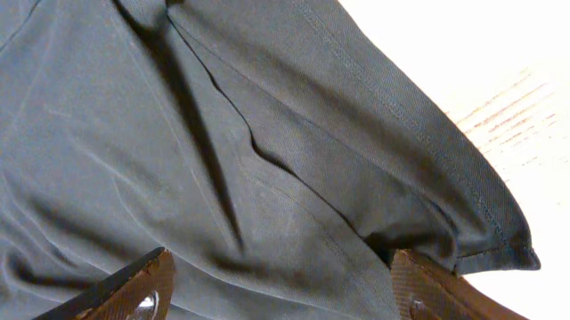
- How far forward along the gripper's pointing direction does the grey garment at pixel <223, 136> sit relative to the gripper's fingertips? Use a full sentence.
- The axial distance from the jaws to the grey garment at pixel <223, 136> is 12.1 cm.
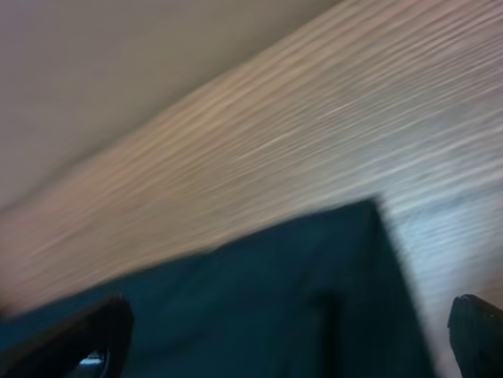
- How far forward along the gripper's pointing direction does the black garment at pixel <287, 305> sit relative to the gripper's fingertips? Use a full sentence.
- The axial distance from the jaws to the black garment at pixel <287, 305> is 10.6 cm.
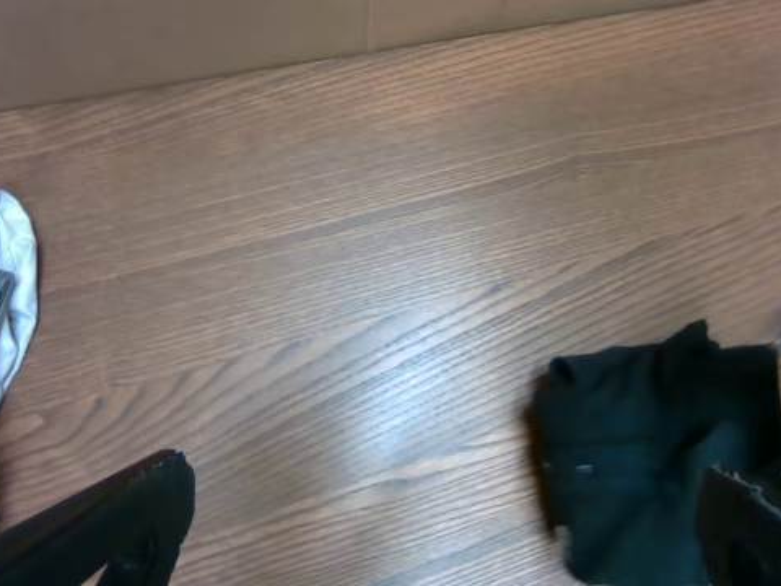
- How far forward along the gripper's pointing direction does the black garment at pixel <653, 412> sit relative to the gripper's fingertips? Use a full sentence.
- The axial distance from the jaws to the black garment at pixel <653, 412> is 26.9 cm.
